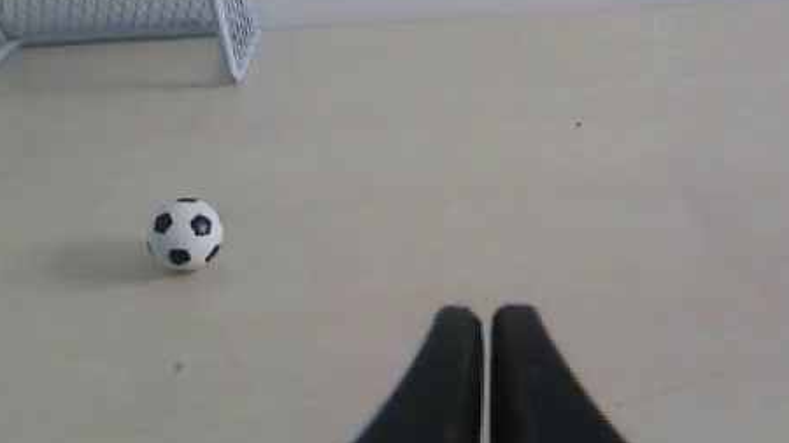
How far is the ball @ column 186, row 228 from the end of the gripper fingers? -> The fingertips are 13.3 in from the ball @ column 186, row 228.
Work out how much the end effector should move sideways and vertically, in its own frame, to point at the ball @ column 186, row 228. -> The sideways and vertical offset from the gripper's axis to the ball @ column 186, row 228 is 5.8 in to the left and 4.6 in down.
